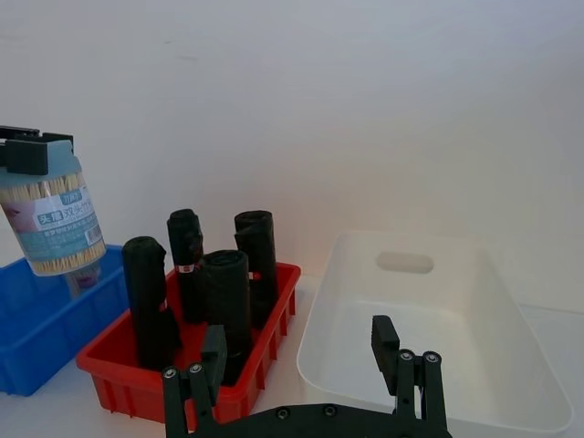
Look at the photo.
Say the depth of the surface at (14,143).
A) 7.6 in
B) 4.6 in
A
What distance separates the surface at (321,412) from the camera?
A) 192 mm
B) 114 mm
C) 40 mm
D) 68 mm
B
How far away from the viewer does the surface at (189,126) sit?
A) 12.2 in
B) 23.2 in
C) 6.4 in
B
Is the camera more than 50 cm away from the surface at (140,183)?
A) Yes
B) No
A
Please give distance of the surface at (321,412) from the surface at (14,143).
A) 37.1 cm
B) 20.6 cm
B
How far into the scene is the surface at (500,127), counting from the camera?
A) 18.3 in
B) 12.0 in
A
